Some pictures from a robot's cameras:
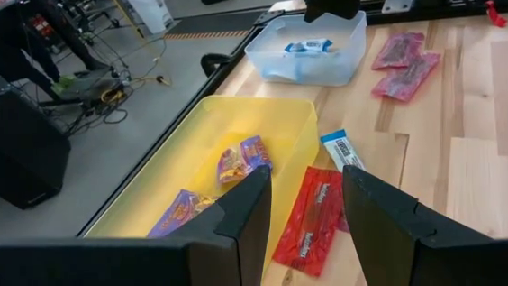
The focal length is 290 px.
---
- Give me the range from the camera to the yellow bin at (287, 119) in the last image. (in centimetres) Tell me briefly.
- Looks like 38.7 centimeters.
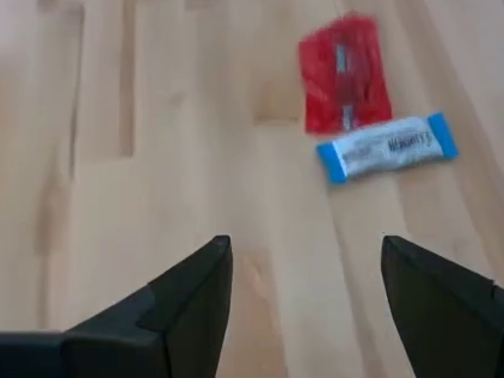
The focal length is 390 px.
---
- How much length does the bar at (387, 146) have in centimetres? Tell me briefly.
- Roughly 9.4 centimeters.
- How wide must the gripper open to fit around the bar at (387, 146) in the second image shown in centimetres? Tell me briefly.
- Around 3.3 centimeters, I'd say.
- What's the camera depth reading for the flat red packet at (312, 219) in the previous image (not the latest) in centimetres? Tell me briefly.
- 29.8 centimeters, roughly.
